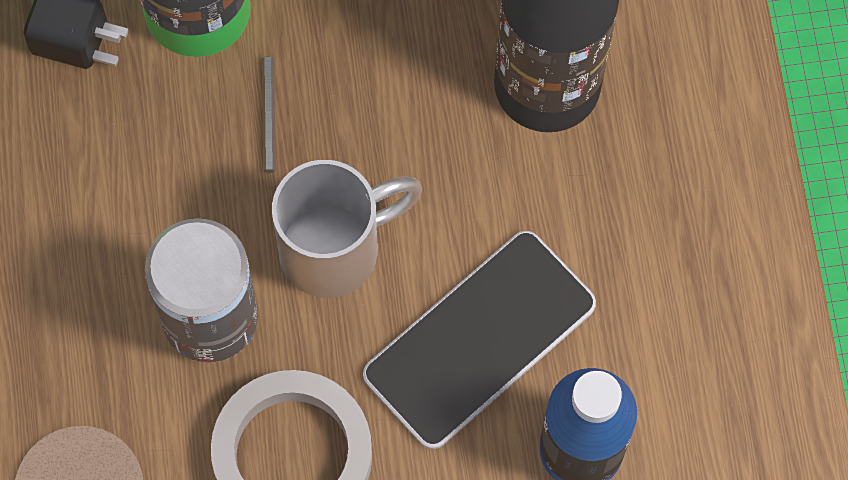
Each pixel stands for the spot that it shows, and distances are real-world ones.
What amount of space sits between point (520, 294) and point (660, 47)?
21.2cm

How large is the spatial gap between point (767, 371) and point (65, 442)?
18.84 inches

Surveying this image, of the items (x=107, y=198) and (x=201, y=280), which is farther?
(x=107, y=198)

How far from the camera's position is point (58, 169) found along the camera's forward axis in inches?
69.47

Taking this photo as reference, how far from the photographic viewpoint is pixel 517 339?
1721mm

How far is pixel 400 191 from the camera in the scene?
1682 millimetres

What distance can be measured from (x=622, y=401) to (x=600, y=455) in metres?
0.039

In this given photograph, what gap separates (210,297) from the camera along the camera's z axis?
63.39 inches

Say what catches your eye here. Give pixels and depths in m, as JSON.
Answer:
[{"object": "bottle", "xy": [587, 426], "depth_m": 1.581}, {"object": "can", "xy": [202, 289], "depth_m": 1.612}]

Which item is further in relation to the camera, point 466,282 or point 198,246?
point 466,282

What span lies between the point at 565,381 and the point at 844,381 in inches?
43.90

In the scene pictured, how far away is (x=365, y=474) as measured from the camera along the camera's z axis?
5.498ft

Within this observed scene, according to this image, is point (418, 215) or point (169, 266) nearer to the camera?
point (169, 266)

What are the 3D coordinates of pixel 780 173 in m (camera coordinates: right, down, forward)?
(0.249, -0.047, 1.767)

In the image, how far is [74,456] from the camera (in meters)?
1.699

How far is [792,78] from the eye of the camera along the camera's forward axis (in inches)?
108.90

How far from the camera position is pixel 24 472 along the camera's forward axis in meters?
1.695

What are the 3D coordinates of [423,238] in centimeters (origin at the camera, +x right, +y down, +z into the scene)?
(0.0, -0.1, 175.1)
